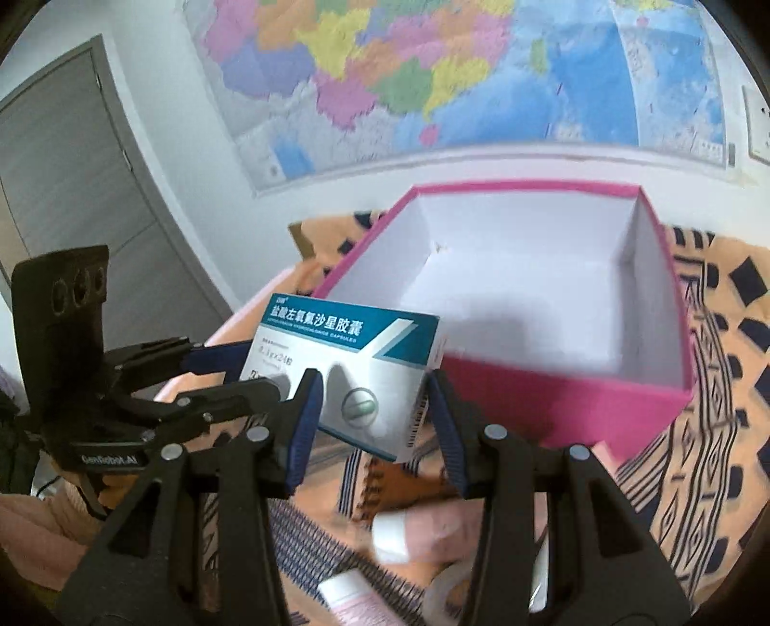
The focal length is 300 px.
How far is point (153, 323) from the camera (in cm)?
111.3
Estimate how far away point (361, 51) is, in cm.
30.5
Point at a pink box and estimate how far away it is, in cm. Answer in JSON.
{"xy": [568, 404], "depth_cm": 13.4}
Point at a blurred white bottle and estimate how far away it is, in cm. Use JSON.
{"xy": [391, 536], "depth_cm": 15.0}
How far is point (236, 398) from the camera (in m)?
0.13
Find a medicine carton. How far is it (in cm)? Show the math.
Pixel: (346, 366)
Opposite edges: (323, 431), (351, 304)
Size in the image = √((351 − 323)² + (431 − 304)²) = 130 px
Physical size ≈ 6.2 cm
Depth = focal length × physical size / size in the image = 300 × 6.2 / 130 = 14.3 cm
